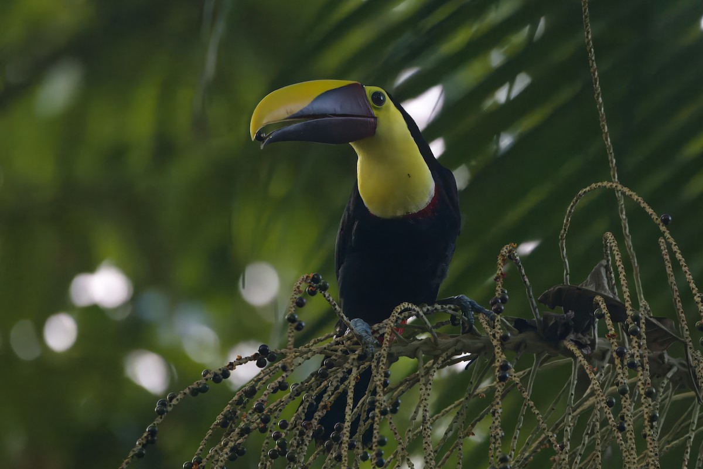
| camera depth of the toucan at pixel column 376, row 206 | 1.3 m |
